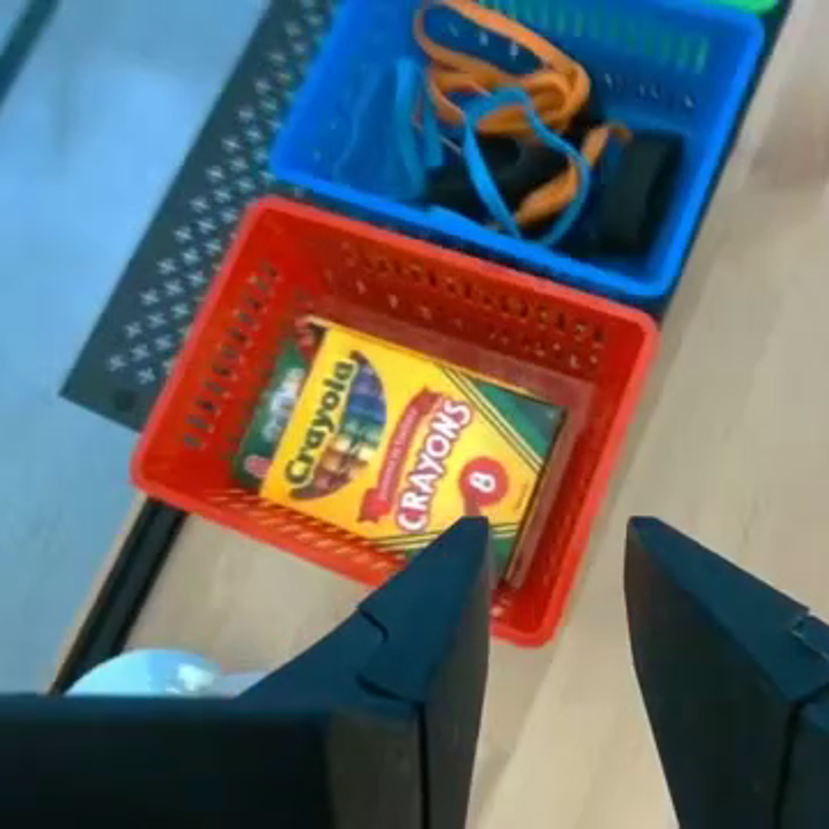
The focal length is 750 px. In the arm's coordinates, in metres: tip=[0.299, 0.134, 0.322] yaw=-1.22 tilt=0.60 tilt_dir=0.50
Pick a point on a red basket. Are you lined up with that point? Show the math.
Red basket: at (521, 330)
Spot straight below the gripper: (565, 596)
Gap right in the picture ≈ -0.013 m
Gap up in the picture ≈ 0.093 m
Picture right, in the arm's axes = (cos(yaw), sin(yaw)) = (cos(-1.22), sin(-1.22)) = (0.344, -0.939)
Picture up, in the arm's axes = (-sin(yaw), cos(yaw)) = (0.939, 0.344)
Move = gap right × picture right + gap up × picture up = -0.013 × (0.344, -0.939) + 0.093 × (0.939, 0.344) = (0.083, 0.044) m
Goal = tip + move = (0.299, 0.134) + (0.083, 0.044) = (0.382, 0.178) m
Length of the move = √(0.083² + 0.044²) = 0.094 m
Lined up (within 0.02 m)? 0.094 ≥ 0.02, so no
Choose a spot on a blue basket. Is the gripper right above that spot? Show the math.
Blue basket: at (666, 54)
Spot straight below the gripper: (565, 596)
Gap right in the picture ≈ 0.045 m
Gap up in the picture ≈ 0.199 m
Picture right, in the arm's axes = (cos(yaw), sin(yaw)) = (cos(-1.22), sin(-1.22)) = (0.344, -0.939)
Picture up, in the arm's axes = (-sin(yaw), cos(yaw)) = (0.939, 0.344)
Move = gap right × picture right + gap up × picture up = 0.045 × (0.344, -0.939) + 0.199 × (0.939, 0.344) = (0.202, 0.026) m
Goal = tip + move = (0.299, 0.134) + (0.202, 0.026) = (0.501, 0.160) m
Length of the move = √(0.202² + 0.026²) = 0.204 m
Lined up (within 0.02 m)? 0.204 ≥ 0.02, so no
